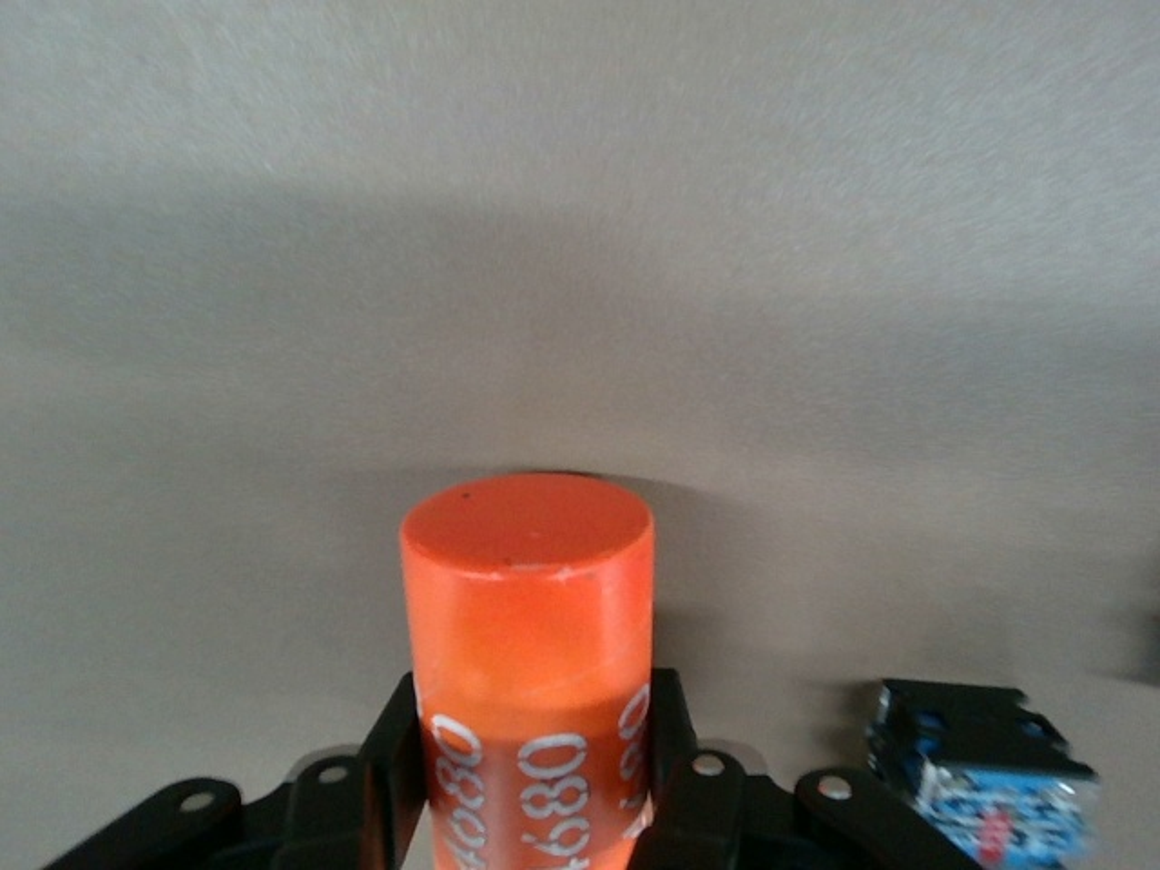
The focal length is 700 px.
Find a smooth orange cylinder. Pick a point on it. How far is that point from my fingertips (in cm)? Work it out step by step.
Where the fingertips would meet: at (541, 708), depth ≈ 16.4 cm
Smooth orange cylinder: at (526, 566), depth ≈ 11.3 cm
Forward = object depth − fingertip depth = 11.3 − 16.4 = -5.1 cm
Right of the fingertips ≈ 0.1 cm
Down from the fingertips ≈ -4.2 cm
Distance = √(forward² + right² + down²) = √((-5.1)² + 0.1² + (-4.2)²) = 6.6 cm
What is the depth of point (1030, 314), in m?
0.135
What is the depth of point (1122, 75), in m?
0.121
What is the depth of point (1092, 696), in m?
0.163
